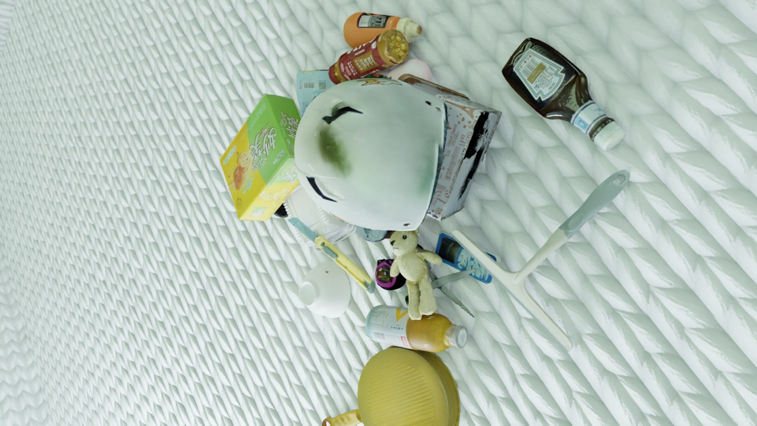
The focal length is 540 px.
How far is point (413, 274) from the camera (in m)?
0.868
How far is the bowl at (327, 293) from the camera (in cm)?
109.2
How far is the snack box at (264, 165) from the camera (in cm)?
106.4
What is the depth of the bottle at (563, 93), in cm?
76.3
